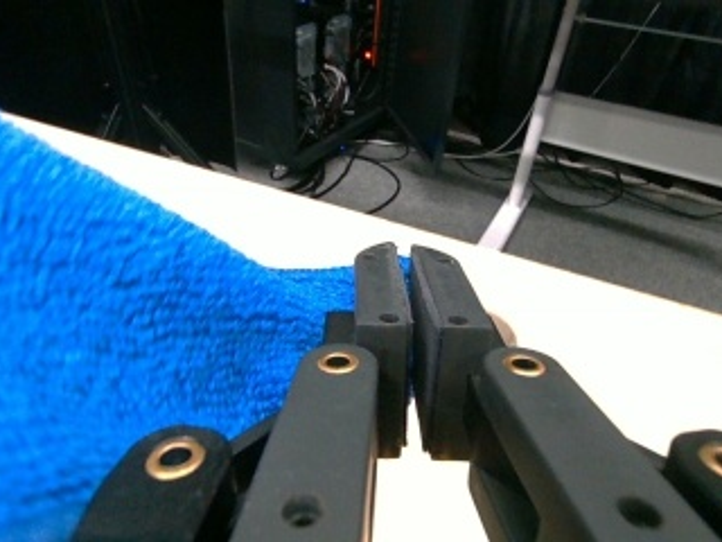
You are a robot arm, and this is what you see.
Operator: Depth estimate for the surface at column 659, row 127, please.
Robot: Depth: 1.286 m.
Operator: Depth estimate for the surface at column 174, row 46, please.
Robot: Depth: 1.322 m.
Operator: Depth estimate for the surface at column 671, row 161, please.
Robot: Depth: 1.319 m.
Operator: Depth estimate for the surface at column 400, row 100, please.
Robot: Depth: 1.766 m.
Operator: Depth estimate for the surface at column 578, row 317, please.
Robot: Depth: 0.295 m.
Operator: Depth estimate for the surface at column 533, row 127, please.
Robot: Depth: 1.394 m.
